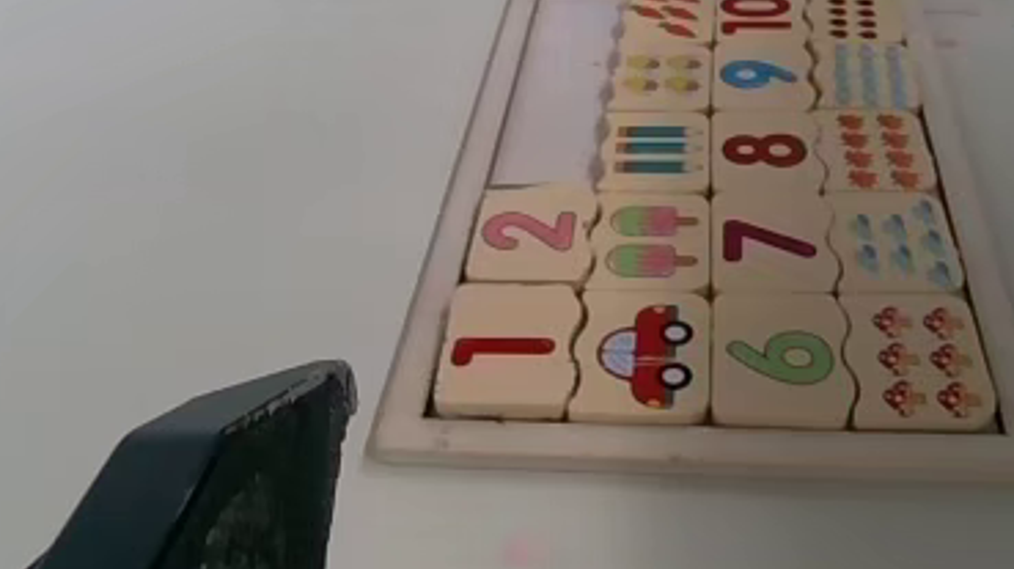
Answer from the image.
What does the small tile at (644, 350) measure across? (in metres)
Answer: 0.028 m
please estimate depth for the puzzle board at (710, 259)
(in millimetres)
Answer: 246 mm
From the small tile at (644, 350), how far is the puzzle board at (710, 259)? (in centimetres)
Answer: 3.3 cm
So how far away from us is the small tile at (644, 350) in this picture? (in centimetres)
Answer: 22.4 cm
